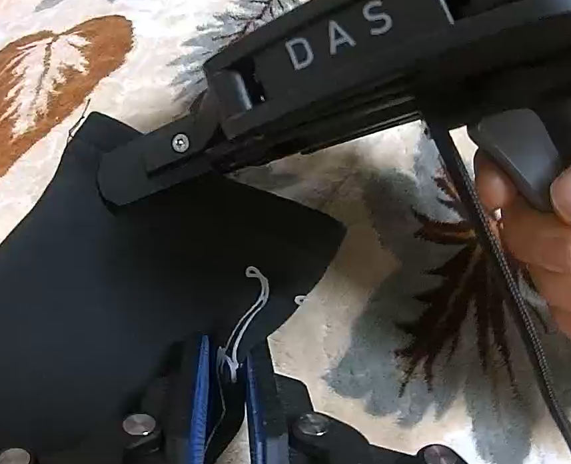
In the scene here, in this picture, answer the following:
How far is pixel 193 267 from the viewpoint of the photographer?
0.138 metres

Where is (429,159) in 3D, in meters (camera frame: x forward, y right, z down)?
(0.209, 0.078, -0.039)

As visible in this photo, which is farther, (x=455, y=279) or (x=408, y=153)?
(x=408, y=153)

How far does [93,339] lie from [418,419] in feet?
0.376

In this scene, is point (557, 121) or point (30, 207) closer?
point (557, 121)

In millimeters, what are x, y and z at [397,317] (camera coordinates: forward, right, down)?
(153, 44, 33)

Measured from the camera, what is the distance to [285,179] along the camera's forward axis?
0.184 meters

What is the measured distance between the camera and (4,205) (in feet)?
0.495

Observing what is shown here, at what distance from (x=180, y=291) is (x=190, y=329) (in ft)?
0.044

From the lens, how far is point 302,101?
75 millimetres

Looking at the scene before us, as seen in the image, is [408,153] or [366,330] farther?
[408,153]

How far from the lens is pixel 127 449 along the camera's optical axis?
6.7cm

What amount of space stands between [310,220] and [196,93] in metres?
0.107

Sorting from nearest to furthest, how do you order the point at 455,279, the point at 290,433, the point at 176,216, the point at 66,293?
1. the point at 290,433
2. the point at 66,293
3. the point at 176,216
4. the point at 455,279

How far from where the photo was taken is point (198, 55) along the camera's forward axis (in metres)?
0.234

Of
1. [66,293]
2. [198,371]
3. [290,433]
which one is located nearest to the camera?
[290,433]

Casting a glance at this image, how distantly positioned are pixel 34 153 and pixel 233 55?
0.478 feet

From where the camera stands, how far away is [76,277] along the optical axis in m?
0.125

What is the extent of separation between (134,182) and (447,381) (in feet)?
0.439

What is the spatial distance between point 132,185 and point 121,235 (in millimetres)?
20

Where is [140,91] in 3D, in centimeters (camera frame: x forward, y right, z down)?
(20.8, -7.8, -7.8)

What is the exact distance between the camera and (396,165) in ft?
0.661

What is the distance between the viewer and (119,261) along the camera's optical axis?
132 mm
